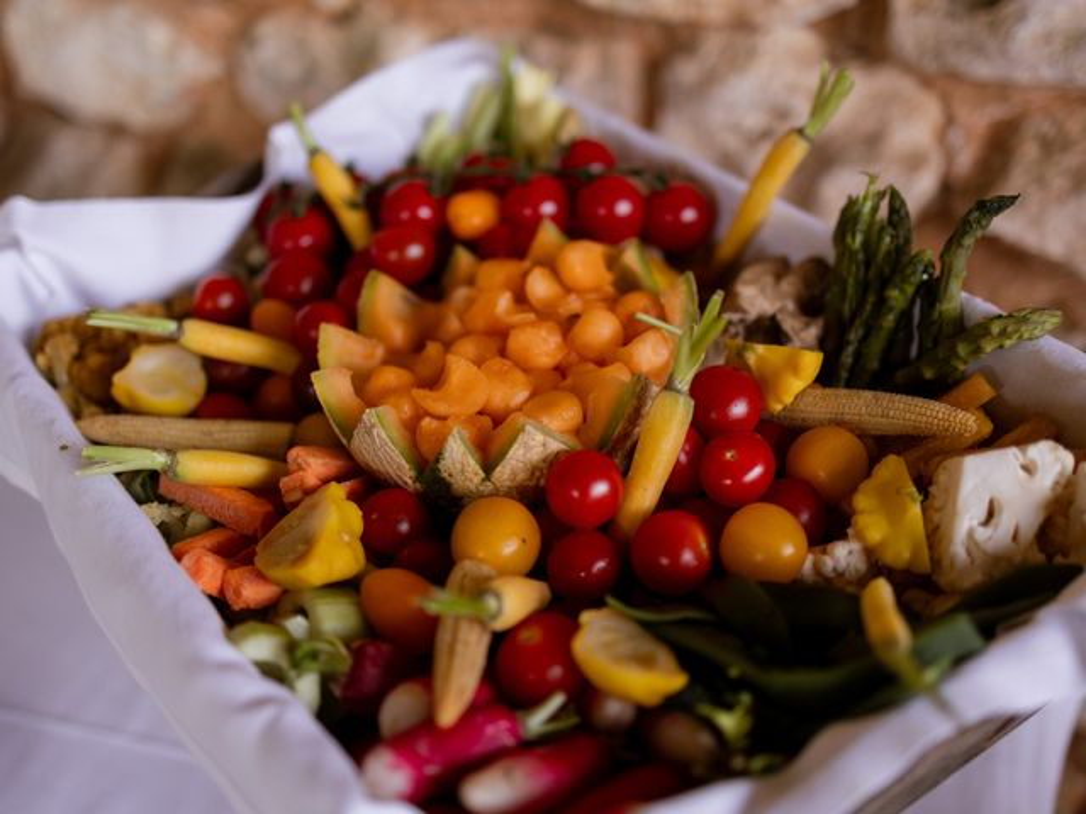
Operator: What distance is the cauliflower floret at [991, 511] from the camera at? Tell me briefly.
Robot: Approximately 50.4 centimetres.
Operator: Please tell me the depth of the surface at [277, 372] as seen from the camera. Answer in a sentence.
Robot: The surface at [277, 372] sits about 64.0 centimetres away.
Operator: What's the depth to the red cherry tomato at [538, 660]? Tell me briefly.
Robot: Roughly 47.9 centimetres.
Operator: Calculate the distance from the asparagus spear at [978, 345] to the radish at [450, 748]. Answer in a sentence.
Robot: I'd say 23.8 centimetres.
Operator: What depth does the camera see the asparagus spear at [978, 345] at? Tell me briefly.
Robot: Around 55.3 centimetres.
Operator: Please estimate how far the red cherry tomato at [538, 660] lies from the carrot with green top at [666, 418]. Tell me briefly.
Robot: 9.4 centimetres
